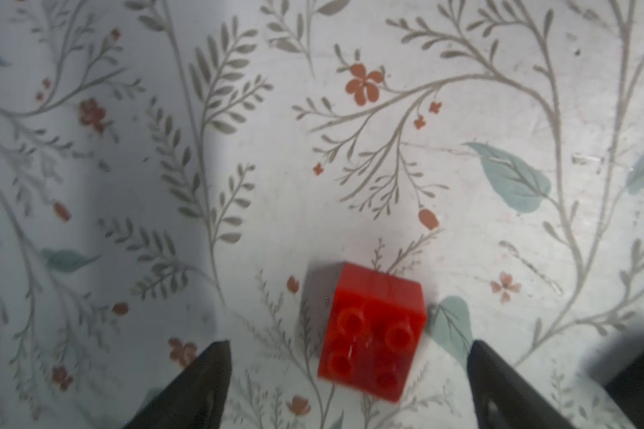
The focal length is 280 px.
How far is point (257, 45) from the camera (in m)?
0.101
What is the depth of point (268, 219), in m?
0.114
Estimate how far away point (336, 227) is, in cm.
11.1
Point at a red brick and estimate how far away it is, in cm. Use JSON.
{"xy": [373, 332], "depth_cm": 9.6}
